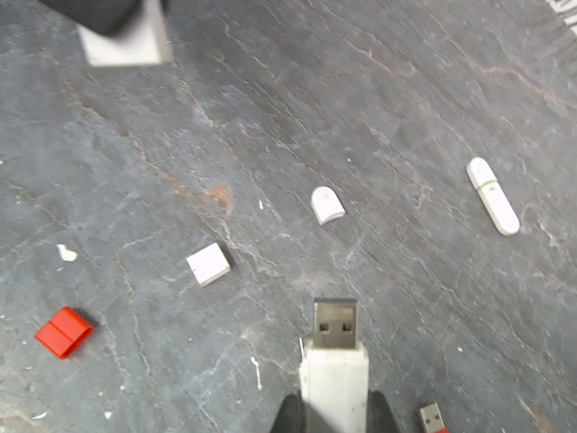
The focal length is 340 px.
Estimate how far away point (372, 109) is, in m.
0.268
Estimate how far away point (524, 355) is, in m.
0.218
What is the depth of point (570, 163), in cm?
29.9
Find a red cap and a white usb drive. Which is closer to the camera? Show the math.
Red cap: pixel (64, 332), depth ~ 15.9 cm
White usb drive: pixel (334, 377), depth ~ 8.8 cm
Depths: 8.8 < 15.9
Closer: white usb drive
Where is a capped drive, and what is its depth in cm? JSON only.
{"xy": [492, 195], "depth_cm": 25.4}
